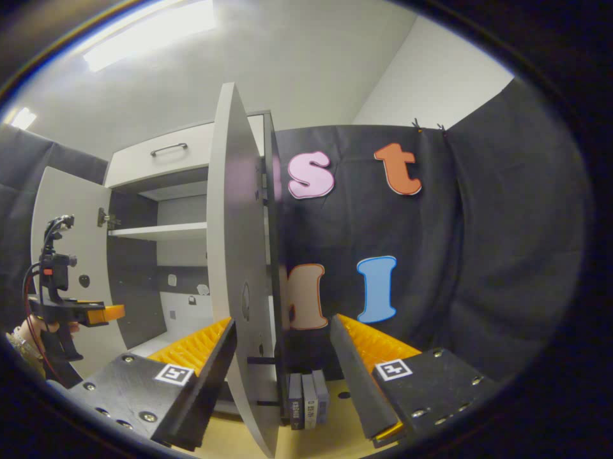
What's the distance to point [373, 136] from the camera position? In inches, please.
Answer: Point [373, 136] sits about 30.8 inches away.
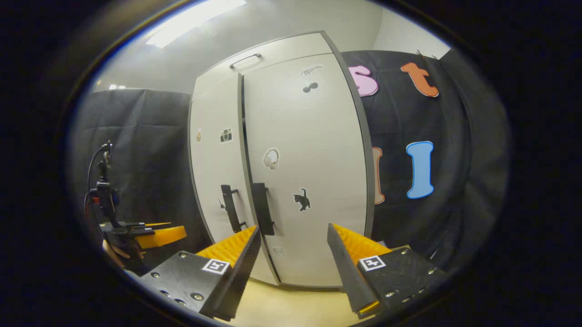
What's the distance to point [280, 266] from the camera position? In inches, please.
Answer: Point [280, 266] sits about 12.8 inches away.
